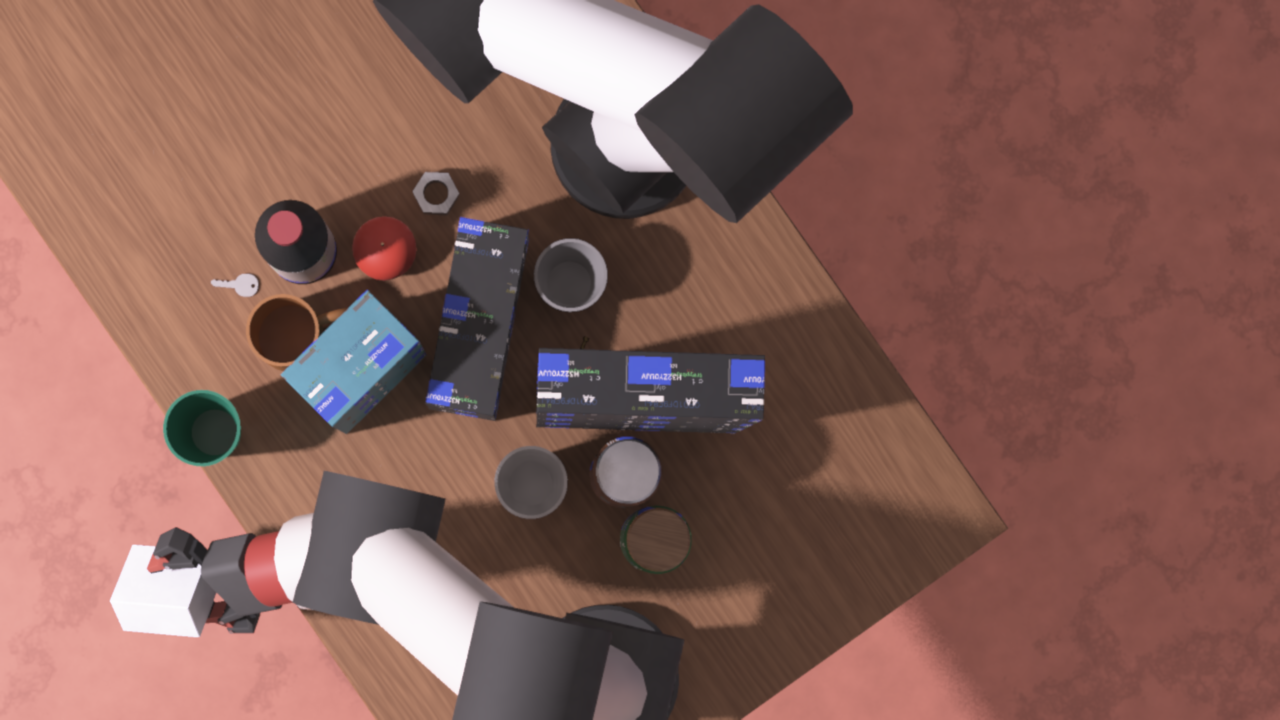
Q: Report the depth difference of the spot at pixel (1145, 637) with respect to the cup near (201, 428). Report lengths in feet.
A: Roughly 2.7 feet.
Q: How far into the scene is the bottle near (296, 242), counting from the camera (feet)?
A: Roughly 7.2 feet.
Q: Give me the depth of the box near (354, 363). Report lengths in feet.
A: Roughly 7.2 feet.
Q: Tell me the distance between the bottle near (296, 242) and the cup near (201, 428). Report lengths in feet.
A: Roughly 0.8 feet.
Q: The spot at pixel (204, 488) — depth (feet)?
A: Roughly 10.3 feet.
Q: What's the camera depth reading for the spot at pixel (785, 197) (feet)?
A: Roughly 10.5 feet.
Q: what depth is the spot at pixel (554, 468) at
Report lengths in feet.
A: Roughly 7.6 feet.
